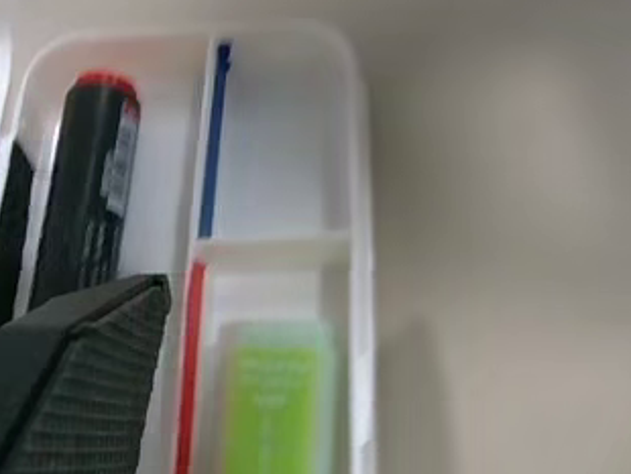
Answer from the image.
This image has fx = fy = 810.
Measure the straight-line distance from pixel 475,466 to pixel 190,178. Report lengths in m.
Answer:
around 0.101 metres
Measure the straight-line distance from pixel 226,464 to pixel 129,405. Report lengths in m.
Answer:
around 0.086 metres
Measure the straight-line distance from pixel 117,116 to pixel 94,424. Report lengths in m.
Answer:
around 0.132 metres
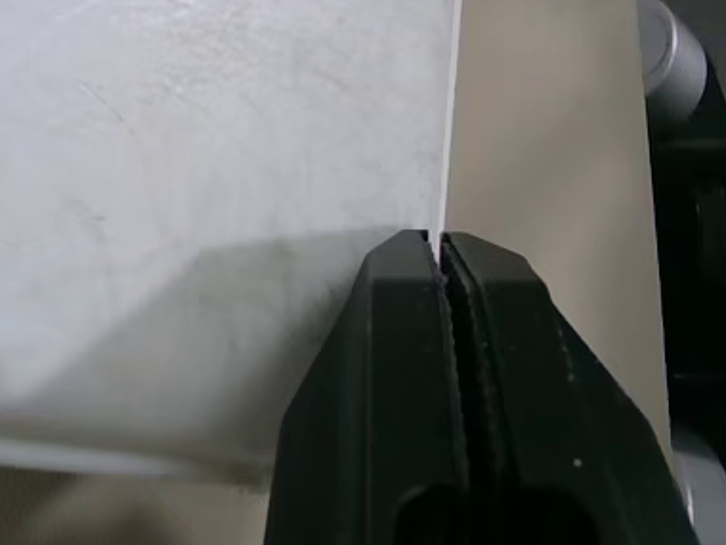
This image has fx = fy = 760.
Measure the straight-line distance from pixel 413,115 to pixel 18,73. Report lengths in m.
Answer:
around 0.054 metres
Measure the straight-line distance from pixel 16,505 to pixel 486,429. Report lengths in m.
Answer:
around 0.065 metres
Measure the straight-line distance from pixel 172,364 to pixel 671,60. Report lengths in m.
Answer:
around 0.333 metres
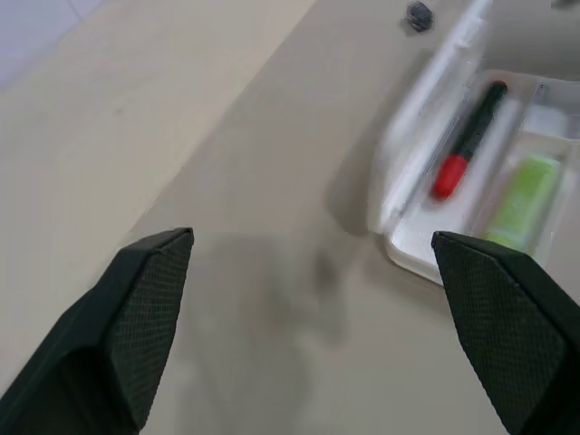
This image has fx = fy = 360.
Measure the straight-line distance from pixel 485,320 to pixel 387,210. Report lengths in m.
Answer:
around 0.177 metres
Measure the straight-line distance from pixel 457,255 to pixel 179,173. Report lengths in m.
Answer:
around 0.315 metres
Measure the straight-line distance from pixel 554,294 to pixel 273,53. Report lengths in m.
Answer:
around 0.438 metres
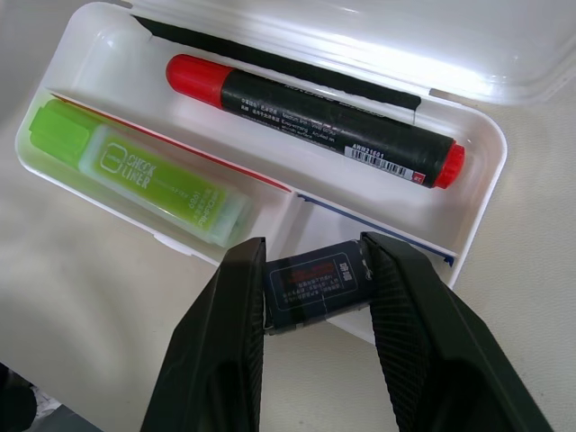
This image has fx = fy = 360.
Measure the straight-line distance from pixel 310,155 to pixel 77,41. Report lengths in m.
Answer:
around 0.127 metres
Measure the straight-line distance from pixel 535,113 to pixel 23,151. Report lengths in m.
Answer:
around 0.218 metres
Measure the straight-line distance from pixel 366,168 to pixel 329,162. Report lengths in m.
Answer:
around 0.015 metres
